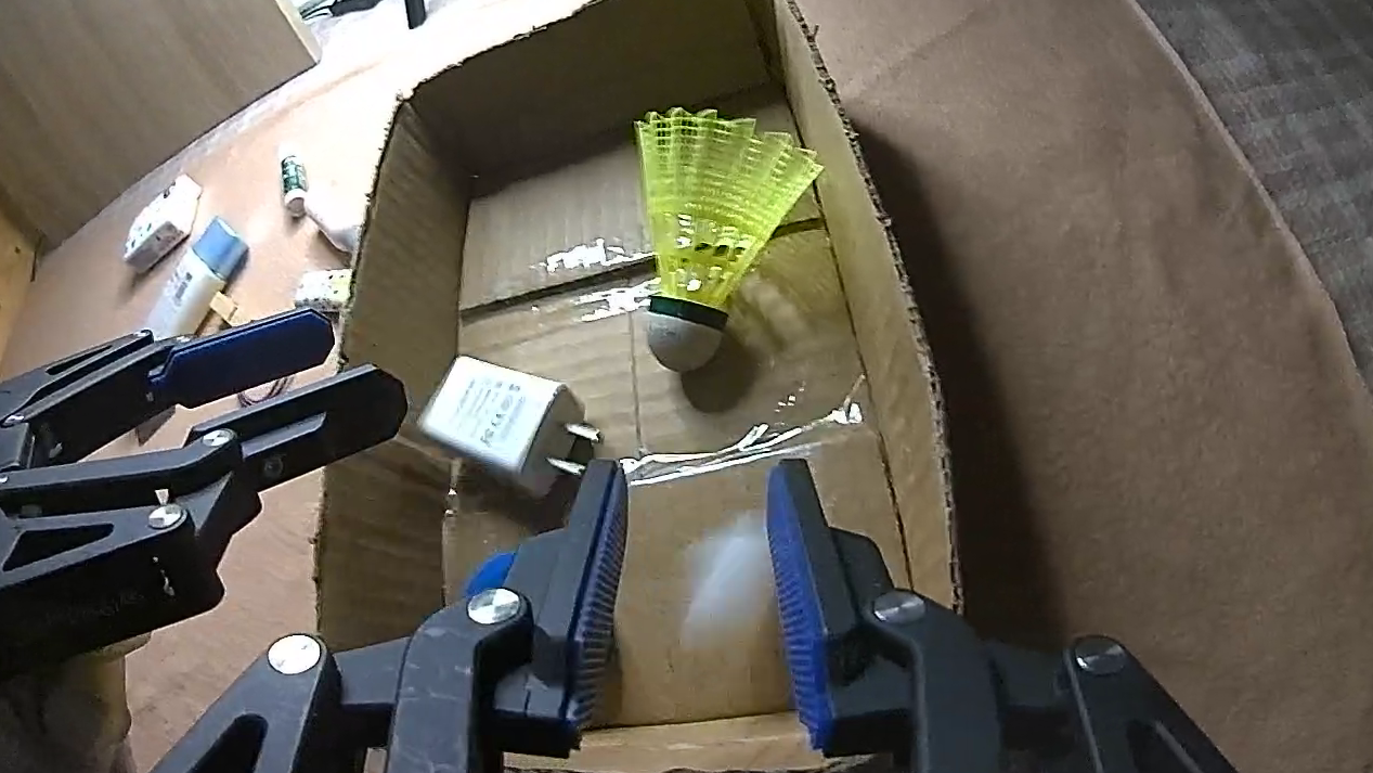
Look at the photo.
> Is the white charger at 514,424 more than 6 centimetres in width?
No
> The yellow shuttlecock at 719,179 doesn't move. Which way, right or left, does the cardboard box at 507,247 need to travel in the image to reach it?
right
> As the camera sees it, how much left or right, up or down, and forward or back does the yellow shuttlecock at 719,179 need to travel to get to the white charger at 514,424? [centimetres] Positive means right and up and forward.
(-6.5, -7.7, 0.5)
